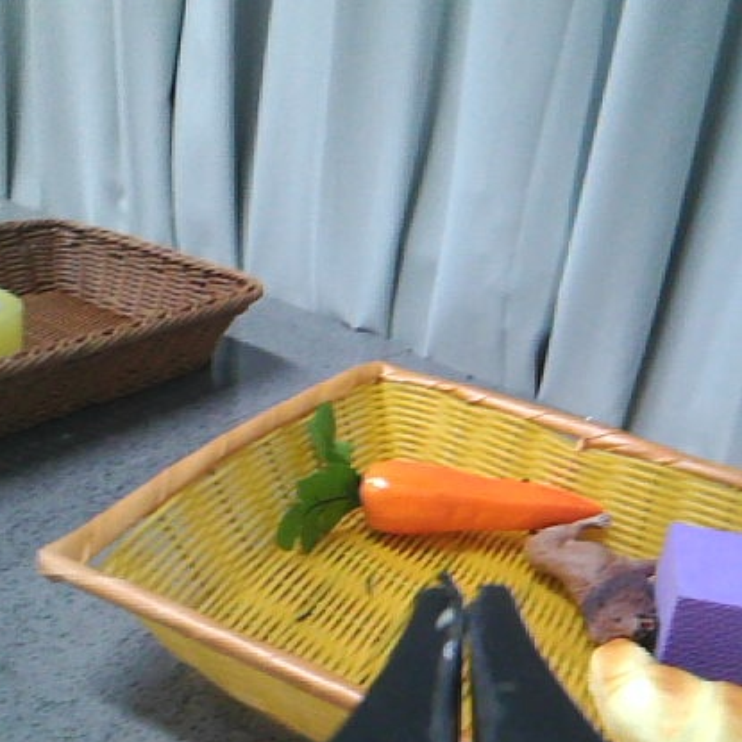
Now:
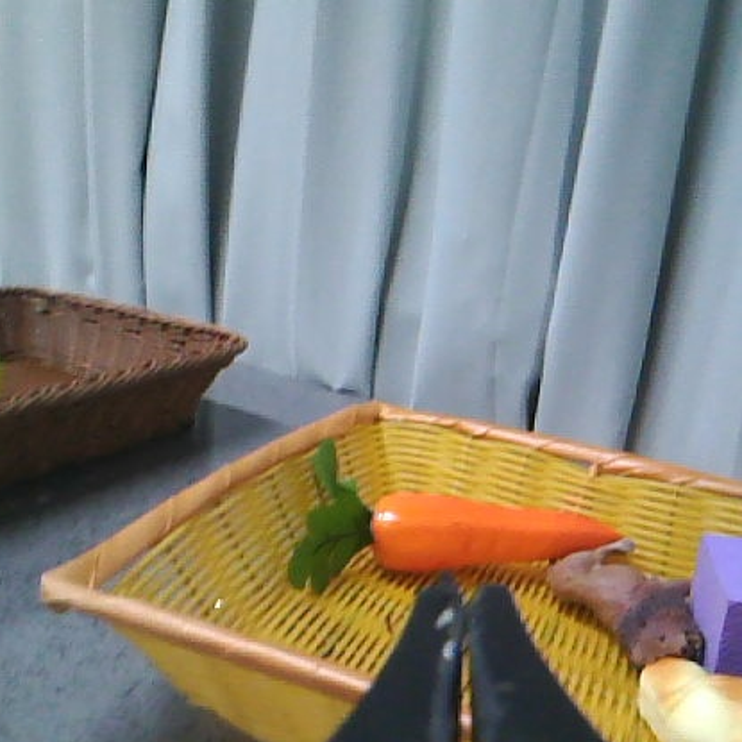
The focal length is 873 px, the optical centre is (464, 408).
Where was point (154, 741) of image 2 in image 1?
[143, 688]
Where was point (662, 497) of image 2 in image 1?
[644, 476]
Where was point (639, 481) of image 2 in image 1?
[623, 458]
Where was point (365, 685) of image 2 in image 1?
[315, 674]
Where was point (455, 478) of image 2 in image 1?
[449, 441]
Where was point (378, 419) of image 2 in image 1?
[379, 380]
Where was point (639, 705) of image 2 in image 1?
[590, 680]
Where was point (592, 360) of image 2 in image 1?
[601, 320]
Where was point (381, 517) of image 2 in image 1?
[371, 483]
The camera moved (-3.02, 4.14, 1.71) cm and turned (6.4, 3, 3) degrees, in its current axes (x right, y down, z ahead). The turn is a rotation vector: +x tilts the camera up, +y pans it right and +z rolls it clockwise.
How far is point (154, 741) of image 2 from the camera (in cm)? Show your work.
Same point in image 1: (143, 688)
Lens distortion: small
Corrected for the turn = (143, 688) rotated by (-6.4, -3, -3) degrees = (93, 827)
Parallax in y = 827 - 741 = 86 px
Pixels from centre = 827 - 408 = 419 px
Depth = (focal length * move down - pixels from centre * move ahead) / parallax = (873 * 4.14 - 419 * 1.71) / 86 = (3614.22 - 716.49) / 86 = 2897.73 / 86 = 33.7 cm
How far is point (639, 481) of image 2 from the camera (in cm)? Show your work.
Same point in image 1: (623, 458)
Lens distortion: small
Corrected for the turn = (623, 458) rotated by (-6.4, -3, -3) degrees = (583, 549)
Parallax in y = 549 - 481 = 68 px
Pixels from centre = 549 - 408 = 141 px
Depth = (focal length * move down - pixels from centre * move ahead) / parallax = (873 * 4.14 - 141 * 1.71) / 68 = (3614.22 - 241.11) / 68 = 3373.11 / 68 = 49.6 cm
